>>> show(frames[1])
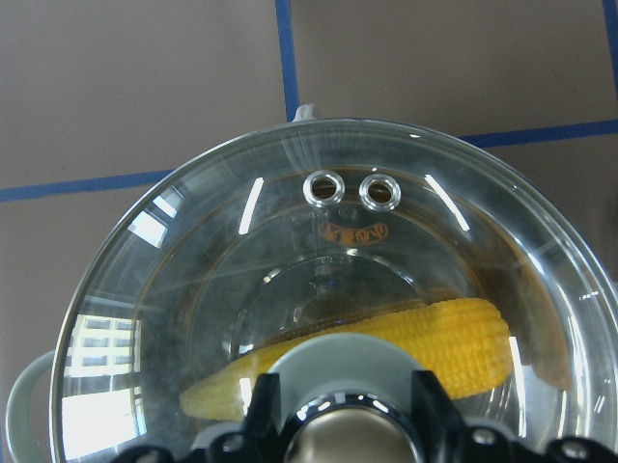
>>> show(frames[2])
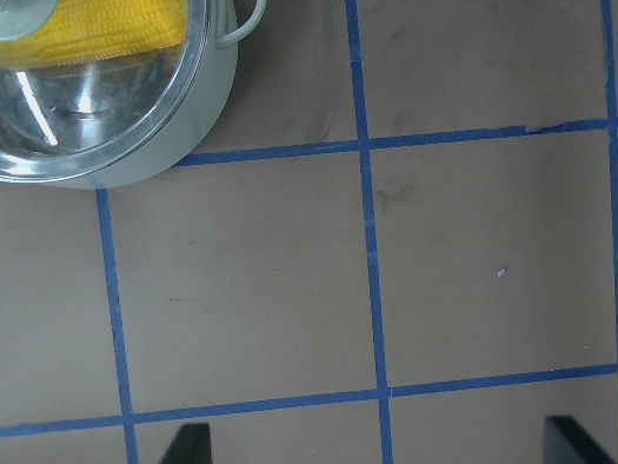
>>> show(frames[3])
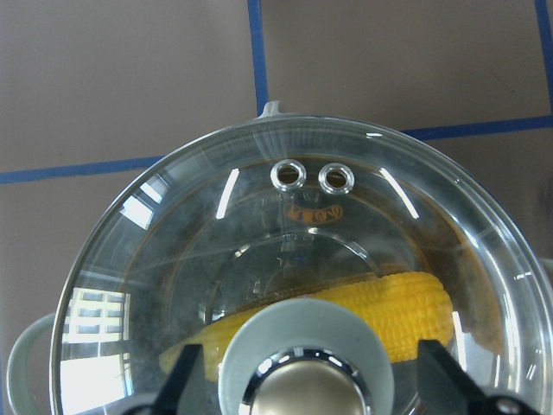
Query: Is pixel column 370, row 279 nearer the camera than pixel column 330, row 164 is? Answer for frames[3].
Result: No
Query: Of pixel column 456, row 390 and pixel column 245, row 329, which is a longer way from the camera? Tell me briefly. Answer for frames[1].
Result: Pixel column 245, row 329 is the farther one.
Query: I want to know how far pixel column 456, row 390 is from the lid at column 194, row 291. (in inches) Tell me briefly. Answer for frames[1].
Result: Looks like 5.8 inches.
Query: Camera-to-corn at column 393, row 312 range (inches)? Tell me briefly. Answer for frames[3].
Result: That's 8.9 inches.
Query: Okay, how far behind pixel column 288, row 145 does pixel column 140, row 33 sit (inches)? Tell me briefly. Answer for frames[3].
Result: I'd say 5.3 inches.
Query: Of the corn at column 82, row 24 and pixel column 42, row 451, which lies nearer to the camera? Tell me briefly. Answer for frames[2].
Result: The corn at column 82, row 24, it seems.
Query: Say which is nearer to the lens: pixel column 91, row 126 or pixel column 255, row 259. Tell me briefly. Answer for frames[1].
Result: That's pixel column 255, row 259.
